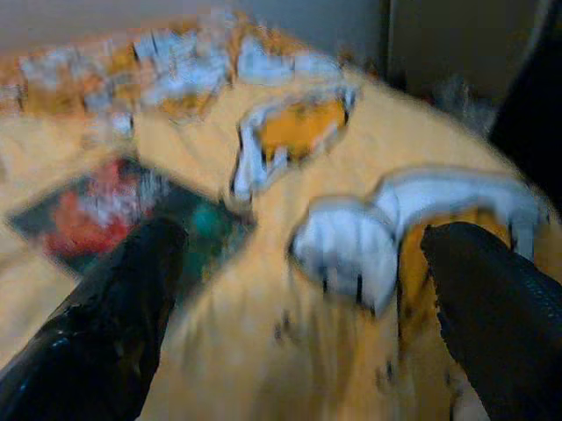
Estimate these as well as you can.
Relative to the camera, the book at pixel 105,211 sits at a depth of 33.8 cm.
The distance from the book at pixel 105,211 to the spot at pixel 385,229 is 25.8 cm.
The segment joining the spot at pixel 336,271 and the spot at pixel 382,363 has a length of 9.4 cm.
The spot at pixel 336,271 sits 29.3 cm from the camera.
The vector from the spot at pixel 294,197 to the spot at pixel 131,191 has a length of 16.5 cm.
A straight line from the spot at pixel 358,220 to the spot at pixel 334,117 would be 17.1 cm long.
